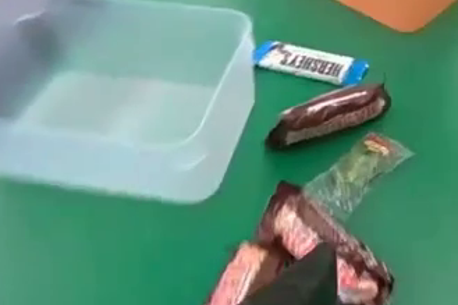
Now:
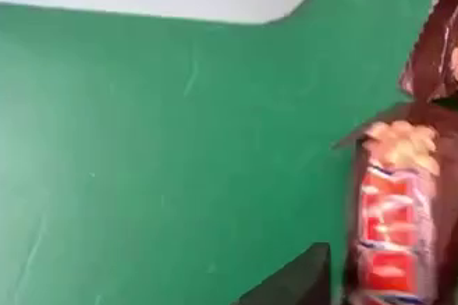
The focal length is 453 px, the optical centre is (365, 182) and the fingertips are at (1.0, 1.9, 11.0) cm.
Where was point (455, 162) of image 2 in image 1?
[269, 265]
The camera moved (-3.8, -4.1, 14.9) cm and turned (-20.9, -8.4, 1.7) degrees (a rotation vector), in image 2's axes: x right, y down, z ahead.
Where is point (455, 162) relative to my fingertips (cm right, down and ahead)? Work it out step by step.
In image 1: (269, 265)
Lens distortion: small
Without the rotation = (269, 265) rotated by (20.9, 8.4, -1.7) degrees = (337, 99)
Parallax in x = 337 − 455 = -118 px
Pixels from centre = 337 − 365 = -28 px
Depth = (focal length × move right − pixels from centre × move ahead) ÷ parallax = (453 × (-3.8) − (-28) × 14.9) ÷ (-118) = (-1721.4 − (-417.2)) ÷ (-118) = -1304.2 ÷ (-118) = 11.1 cm
Right of the camera = (x − centre x) × depth ÷ focal length = (455 − 365) × 11.1 ÷ 453 = 2.2 cm
Down from the camera = (y − centre y) × depth ÷ focal length = (162 − 182) × 11.1 ÷ 453 = -0.5 cm
Offset = (right, down, depth) − fingertips = (2.2, -0.5, 11.1) − (1.0, 1.9, 11.0) = (1.2, -2.4, 0.1) cm
Between the fingers? no
